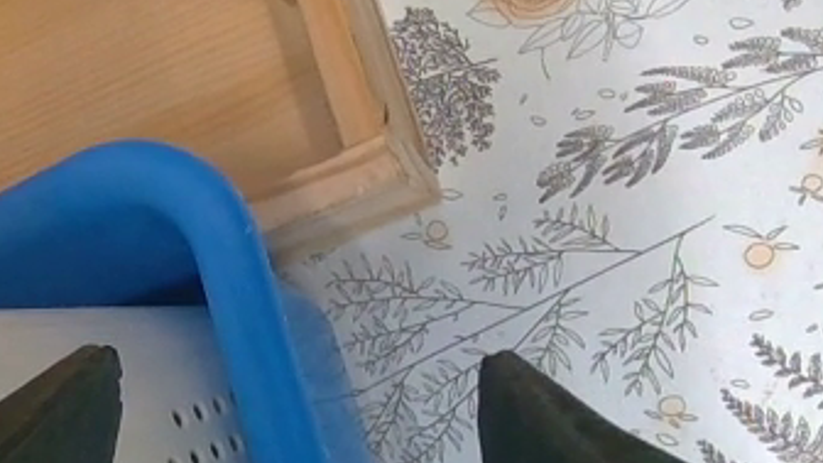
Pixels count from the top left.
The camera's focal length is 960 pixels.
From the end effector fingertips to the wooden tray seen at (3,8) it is 13.5 inches.
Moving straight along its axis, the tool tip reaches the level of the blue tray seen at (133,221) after 3.5 inches.
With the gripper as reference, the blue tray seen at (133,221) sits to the left.
